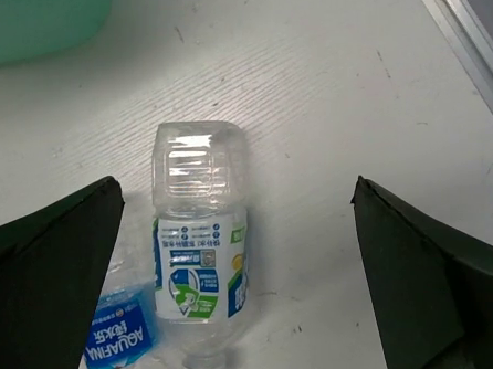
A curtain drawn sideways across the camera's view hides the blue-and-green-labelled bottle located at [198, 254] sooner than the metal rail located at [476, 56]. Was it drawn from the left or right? left
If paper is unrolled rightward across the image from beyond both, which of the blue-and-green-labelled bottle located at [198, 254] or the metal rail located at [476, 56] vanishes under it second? the metal rail
